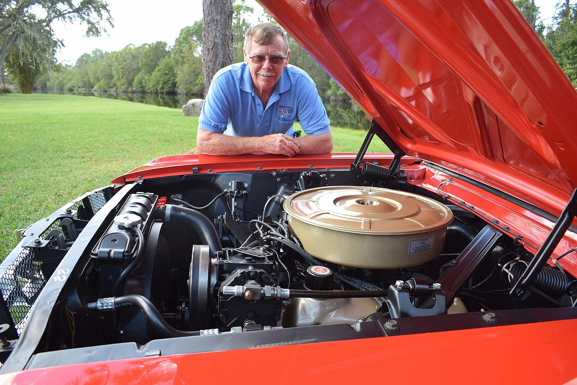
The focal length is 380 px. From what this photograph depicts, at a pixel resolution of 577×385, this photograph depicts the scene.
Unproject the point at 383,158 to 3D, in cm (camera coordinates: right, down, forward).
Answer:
(65, -23, 263)

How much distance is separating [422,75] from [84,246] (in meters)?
1.35

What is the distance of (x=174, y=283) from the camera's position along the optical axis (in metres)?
1.88

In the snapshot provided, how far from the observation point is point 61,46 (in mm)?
20078

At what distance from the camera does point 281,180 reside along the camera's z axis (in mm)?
2324

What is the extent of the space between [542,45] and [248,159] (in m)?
1.82

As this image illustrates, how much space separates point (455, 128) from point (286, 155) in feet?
3.87

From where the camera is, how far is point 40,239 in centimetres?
136

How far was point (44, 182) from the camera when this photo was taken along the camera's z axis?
5699mm

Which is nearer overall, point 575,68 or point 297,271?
point 297,271

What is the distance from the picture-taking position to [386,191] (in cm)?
194

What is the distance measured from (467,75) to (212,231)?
120cm

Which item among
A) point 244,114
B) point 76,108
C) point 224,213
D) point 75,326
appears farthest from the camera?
point 76,108

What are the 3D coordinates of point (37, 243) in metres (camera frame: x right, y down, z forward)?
(-0.88, 0.18, 1.34)

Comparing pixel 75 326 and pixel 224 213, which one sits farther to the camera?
pixel 224 213

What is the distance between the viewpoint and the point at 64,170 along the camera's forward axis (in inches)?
256

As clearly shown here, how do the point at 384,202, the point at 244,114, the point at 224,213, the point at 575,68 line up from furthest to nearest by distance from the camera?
1. the point at 575,68
2. the point at 244,114
3. the point at 224,213
4. the point at 384,202

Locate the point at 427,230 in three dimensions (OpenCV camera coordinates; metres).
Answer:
(0.48, 0.13, 1.34)

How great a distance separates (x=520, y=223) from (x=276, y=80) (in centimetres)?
203

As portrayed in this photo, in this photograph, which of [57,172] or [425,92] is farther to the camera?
[57,172]

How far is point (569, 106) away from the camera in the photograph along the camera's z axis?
893 mm

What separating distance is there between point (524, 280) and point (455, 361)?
1.60ft

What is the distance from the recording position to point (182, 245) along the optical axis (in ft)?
6.64
